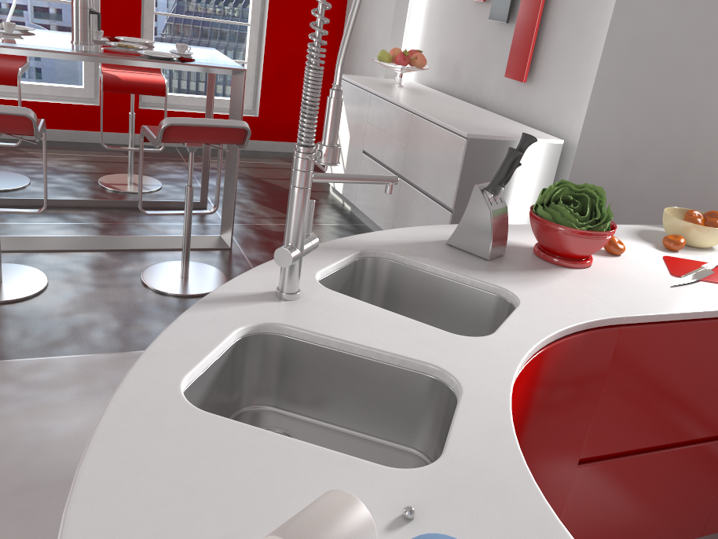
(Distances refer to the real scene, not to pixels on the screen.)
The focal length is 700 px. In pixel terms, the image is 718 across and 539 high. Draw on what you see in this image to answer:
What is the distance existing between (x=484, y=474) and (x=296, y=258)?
57cm

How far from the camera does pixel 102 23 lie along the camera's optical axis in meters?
5.33

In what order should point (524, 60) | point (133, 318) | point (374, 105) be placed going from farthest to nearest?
point (374, 105) → point (524, 60) → point (133, 318)

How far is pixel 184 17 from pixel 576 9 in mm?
3291

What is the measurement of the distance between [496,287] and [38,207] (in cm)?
337

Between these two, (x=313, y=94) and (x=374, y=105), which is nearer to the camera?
(x=313, y=94)

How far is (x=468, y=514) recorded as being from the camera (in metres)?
0.89

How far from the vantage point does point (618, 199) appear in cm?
318

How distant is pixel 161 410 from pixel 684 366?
1.32m

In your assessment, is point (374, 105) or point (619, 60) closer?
point (619, 60)

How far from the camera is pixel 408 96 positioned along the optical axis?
4414 millimetres

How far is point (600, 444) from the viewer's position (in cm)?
173

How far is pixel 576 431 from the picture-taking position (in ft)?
5.48

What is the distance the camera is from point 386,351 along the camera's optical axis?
1.26 meters

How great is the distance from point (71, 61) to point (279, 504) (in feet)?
17.8

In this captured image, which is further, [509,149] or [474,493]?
[509,149]

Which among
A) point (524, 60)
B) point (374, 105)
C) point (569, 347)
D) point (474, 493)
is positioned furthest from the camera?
point (374, 105)

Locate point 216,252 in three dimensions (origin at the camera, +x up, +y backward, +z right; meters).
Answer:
(0.09, -3.88, -0.79)

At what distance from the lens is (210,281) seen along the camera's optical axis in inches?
137

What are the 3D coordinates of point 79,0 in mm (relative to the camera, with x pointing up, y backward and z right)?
(1335, -3460, -1386)

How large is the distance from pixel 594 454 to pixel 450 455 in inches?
34.9

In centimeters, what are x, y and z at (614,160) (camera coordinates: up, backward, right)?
(50, -320, 118)

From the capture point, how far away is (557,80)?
3859 millimetres
